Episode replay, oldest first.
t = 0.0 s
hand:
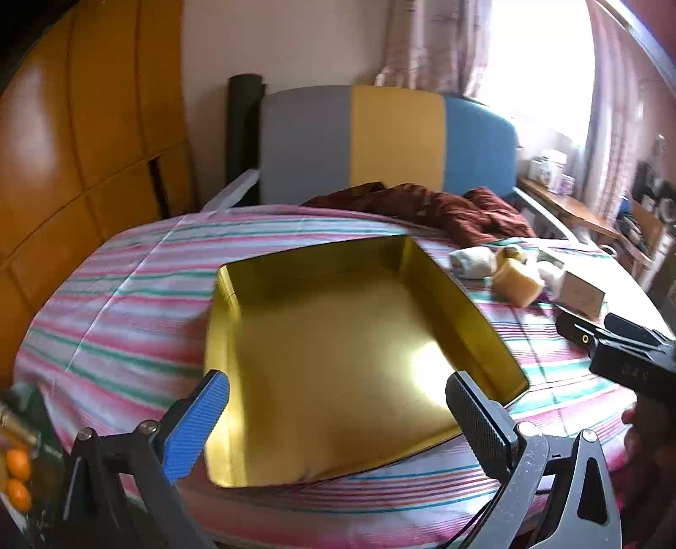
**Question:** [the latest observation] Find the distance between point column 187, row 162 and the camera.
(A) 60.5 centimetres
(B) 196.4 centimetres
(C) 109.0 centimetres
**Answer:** C

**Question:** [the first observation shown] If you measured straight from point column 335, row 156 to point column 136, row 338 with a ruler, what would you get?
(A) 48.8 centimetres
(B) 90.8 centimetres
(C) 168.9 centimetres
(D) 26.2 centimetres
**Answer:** B

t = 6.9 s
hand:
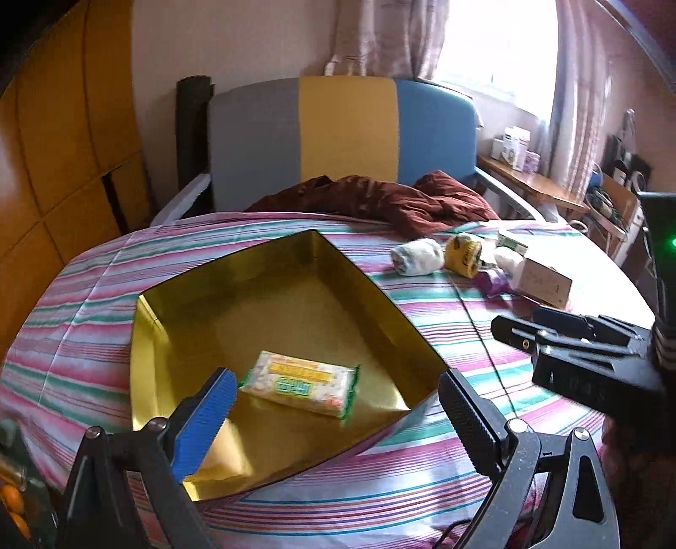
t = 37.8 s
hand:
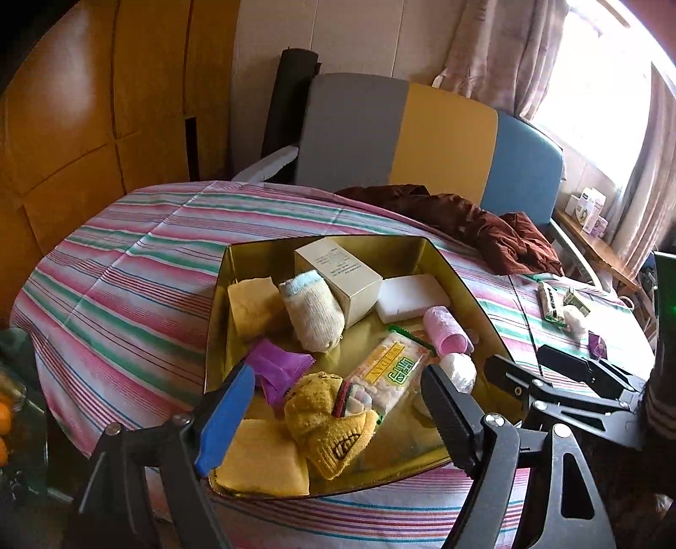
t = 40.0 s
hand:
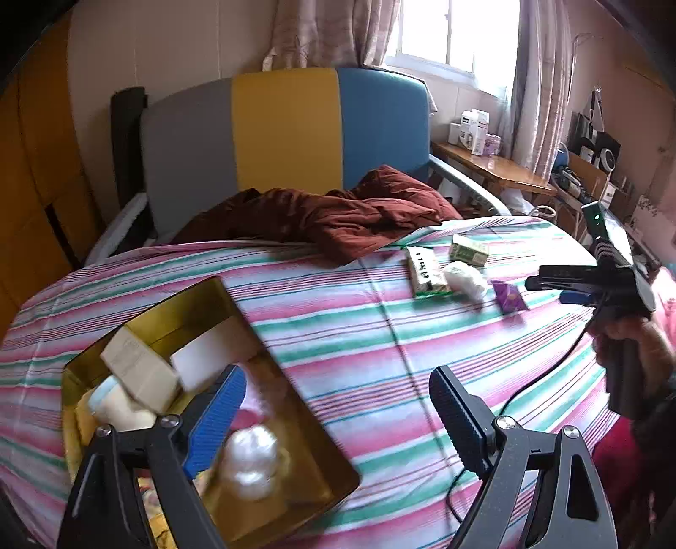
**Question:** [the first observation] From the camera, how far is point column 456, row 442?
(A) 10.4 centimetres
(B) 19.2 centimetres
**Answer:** B

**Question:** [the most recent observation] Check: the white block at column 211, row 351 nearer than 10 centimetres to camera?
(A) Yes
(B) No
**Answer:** B

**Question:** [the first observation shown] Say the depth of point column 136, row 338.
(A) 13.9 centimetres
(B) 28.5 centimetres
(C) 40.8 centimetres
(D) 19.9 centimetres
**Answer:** B

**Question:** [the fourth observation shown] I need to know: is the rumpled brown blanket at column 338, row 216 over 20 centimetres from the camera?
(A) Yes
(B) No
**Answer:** A

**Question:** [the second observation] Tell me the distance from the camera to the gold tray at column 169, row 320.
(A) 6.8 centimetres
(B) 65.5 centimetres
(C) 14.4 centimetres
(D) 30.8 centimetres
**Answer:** D

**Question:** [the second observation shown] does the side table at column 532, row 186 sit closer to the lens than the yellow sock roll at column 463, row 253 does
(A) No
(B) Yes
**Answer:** A

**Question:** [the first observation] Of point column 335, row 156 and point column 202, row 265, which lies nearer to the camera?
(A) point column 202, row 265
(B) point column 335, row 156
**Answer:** A

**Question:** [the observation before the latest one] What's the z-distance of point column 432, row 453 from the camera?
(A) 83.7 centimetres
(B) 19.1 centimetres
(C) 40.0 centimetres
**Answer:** B

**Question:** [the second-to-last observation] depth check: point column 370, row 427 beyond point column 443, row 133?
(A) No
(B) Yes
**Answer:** A

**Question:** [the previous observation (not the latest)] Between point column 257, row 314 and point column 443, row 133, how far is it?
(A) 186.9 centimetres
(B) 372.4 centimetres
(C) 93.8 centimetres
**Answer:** C

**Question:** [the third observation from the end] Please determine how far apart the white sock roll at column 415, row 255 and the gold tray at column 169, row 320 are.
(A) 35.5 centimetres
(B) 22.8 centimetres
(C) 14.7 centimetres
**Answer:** A

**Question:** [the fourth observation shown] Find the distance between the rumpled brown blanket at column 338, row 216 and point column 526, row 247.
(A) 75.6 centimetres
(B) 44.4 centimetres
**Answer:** B

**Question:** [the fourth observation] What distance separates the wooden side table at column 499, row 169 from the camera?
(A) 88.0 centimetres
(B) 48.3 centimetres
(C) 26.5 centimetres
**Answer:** A

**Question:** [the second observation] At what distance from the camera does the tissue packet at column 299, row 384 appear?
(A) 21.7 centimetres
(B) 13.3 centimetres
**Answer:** A

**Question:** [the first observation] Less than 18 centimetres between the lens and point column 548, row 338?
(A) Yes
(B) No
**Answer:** B

